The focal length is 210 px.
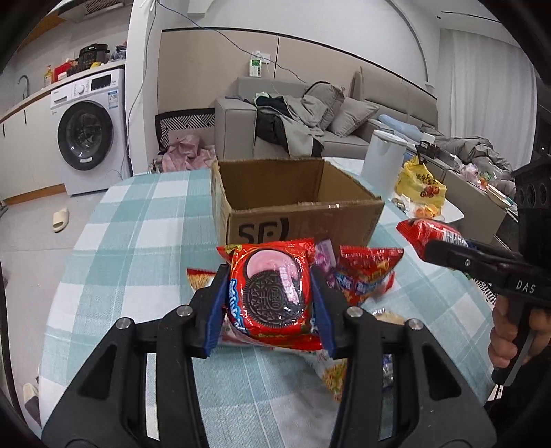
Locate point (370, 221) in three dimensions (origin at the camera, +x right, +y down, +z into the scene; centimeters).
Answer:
(15.2, 0.8, 29.5)

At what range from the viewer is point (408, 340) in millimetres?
55

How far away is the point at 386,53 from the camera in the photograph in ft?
6.75

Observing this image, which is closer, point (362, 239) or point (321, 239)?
point (321, 239)

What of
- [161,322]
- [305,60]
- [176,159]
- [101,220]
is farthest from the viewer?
[305,60]

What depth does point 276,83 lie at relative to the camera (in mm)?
1892

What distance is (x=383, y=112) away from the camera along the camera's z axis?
7.793 ft

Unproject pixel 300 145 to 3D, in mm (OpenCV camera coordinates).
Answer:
(206, -468, 1338)

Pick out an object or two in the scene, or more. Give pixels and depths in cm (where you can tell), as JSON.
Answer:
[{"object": "red cookie packet", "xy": [272, 293], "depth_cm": 10.3}, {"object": "washing machine", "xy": [86, 138]}, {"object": "open cardboard box", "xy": [296, 203]}, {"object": "grey sofa", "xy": [339, 144], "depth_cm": 159.1}]

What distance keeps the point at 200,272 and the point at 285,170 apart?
0.811 ft

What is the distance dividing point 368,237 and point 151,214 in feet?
1.38

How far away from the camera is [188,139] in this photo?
1.94 metres

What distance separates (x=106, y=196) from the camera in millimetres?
437

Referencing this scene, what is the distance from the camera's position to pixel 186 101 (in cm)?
184.9

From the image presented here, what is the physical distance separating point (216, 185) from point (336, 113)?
73.95 inches

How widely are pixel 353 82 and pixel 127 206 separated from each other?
2915 mm

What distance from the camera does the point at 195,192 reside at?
0.49m

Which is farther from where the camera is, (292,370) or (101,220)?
(101,220)
